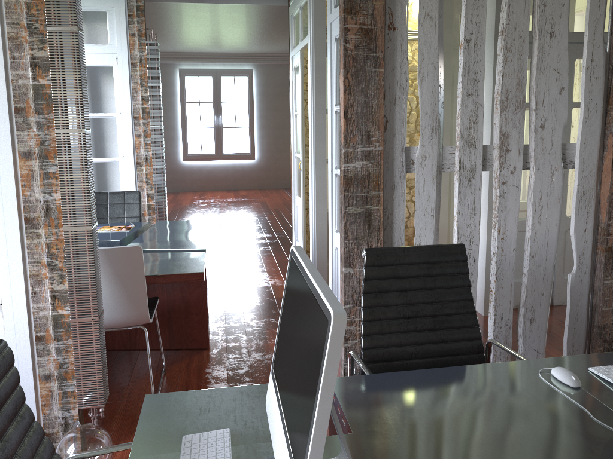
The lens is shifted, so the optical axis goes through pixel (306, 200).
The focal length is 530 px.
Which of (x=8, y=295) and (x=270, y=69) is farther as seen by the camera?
(x=270, y=69)

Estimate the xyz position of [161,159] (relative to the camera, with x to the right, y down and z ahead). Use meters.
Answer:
(-1.43, -0.40, 5.22)

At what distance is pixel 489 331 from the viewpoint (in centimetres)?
255

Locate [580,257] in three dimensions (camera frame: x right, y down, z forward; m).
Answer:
(1.33, 0.28, 2.57)

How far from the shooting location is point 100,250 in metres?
2.57

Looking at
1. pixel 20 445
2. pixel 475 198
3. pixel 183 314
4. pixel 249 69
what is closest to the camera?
pixel 20 445

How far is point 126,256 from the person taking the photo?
2610 millimetres

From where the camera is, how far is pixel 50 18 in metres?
2.06

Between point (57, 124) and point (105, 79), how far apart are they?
11.7 feet

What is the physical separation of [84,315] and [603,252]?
2.39m

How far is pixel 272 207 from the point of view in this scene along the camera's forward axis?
9518mm

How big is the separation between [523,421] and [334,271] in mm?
2489

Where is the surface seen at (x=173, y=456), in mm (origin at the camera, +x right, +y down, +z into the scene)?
(-312, 606, 1247)

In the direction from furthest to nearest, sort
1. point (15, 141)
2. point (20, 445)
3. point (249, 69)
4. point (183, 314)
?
point (249, 69) → point (183, 314) → point (15, 141) → point (20, 445)

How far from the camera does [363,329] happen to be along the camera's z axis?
6.57 ft

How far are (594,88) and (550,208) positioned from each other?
59cm

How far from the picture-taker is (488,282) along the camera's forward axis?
13.4 feet

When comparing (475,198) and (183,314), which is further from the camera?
(183,314)

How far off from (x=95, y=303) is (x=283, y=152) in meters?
9.92

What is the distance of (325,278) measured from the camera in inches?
186

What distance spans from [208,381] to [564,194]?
3041 millimetres

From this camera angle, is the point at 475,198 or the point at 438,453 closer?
the point at 438,453

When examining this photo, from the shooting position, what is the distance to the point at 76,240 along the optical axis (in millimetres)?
2190
